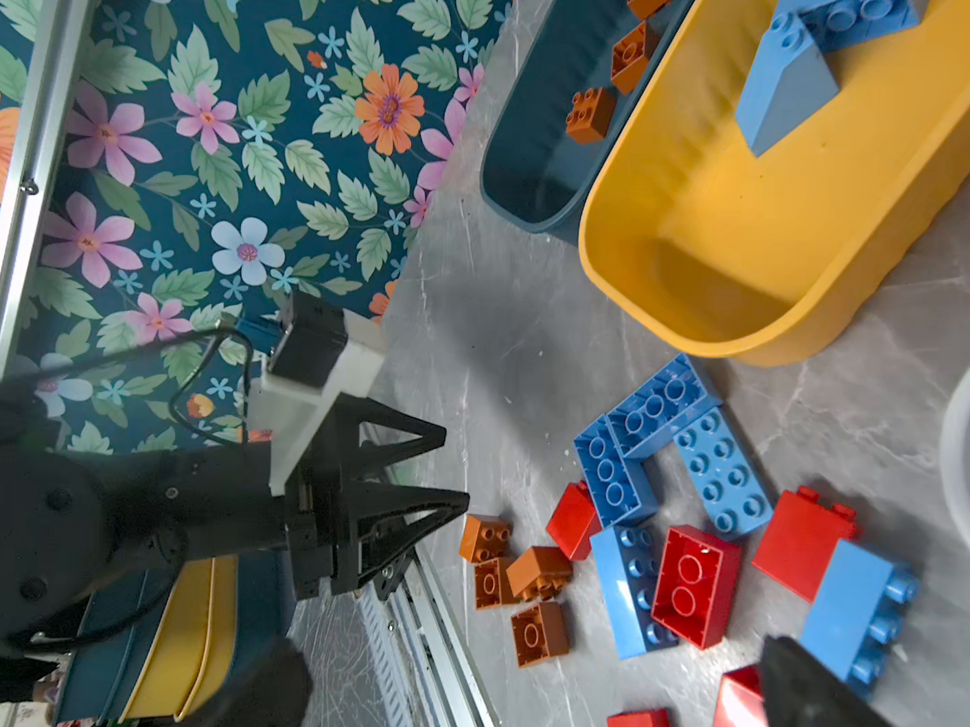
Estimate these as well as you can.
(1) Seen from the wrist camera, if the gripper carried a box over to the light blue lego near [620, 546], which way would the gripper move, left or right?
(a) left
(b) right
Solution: b
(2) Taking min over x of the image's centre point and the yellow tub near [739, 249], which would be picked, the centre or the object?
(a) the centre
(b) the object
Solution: a
